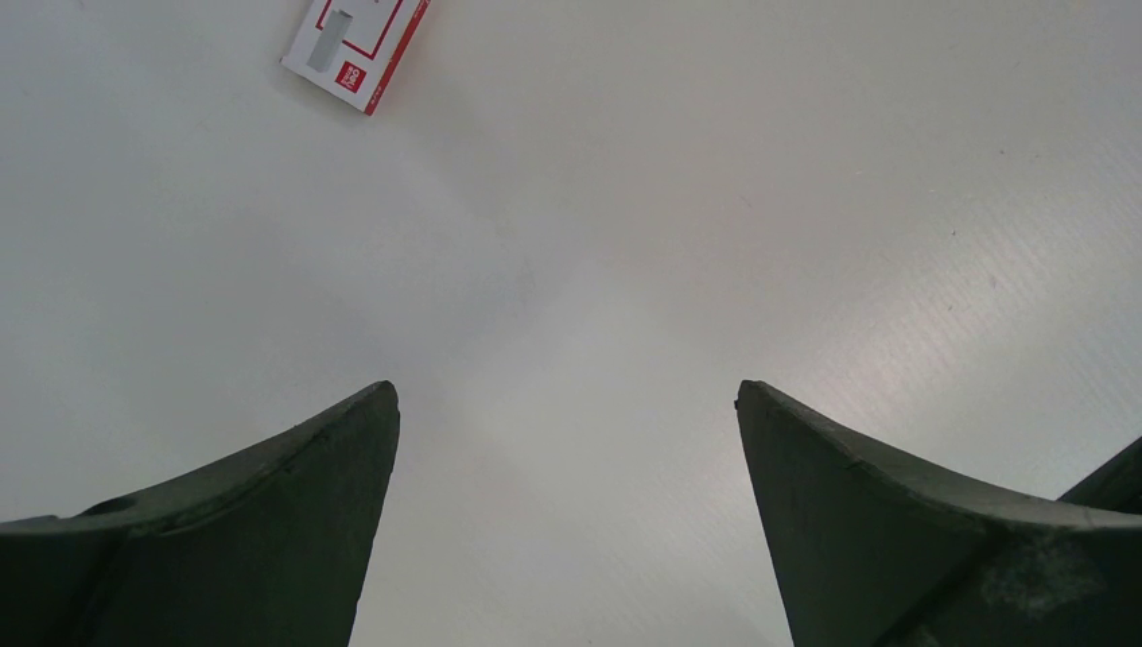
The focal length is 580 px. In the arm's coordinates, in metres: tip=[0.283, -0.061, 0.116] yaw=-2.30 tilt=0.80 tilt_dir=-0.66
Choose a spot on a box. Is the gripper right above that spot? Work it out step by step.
Box: pixel (354, 34)
Going straight down, the gripper lands at: (587, 346)
Offset right in the image ~ -0.094 m
Offset up in the image ~ 0.131 m
Image right, in the arm's axes = (cos(yaw), sin(yaw)) = (cos(-2.30), sin(-2.30)) = (-0.666, -0.746)
Image up, in the arm's axes = (-sin(yaw), cos(yaw)) = (0.746, -0.666)
Move = offset right * image right + offset up * image up = -0.094 * (-0.666, -0.746) + 0.131 * (0.746, -0.666) = (0.160, -0.017) m
New position = tip + move = (0.283, -0.061) + (0.160, -0.017) = (0.443, -0.078) m
Distance to move = sqrt(0.160**2 + (-0.017)**2) = 0.161 m
Lined up (within 0.02 m)? 0.161 >= 0.02, so no
